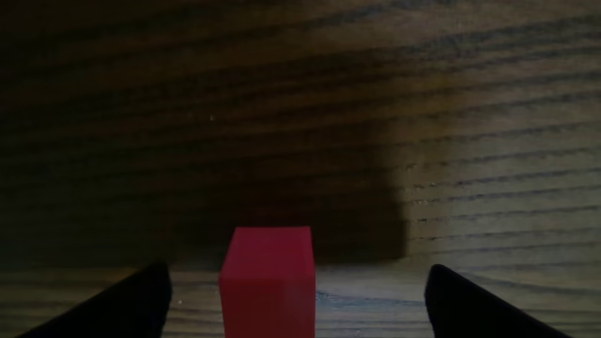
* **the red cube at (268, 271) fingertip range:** 2cm
